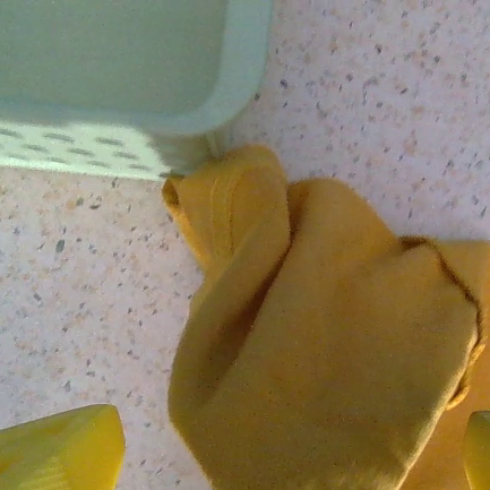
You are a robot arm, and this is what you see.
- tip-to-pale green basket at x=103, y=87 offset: Left: 80 mm, up: 58 mm, forward: 128 mm.
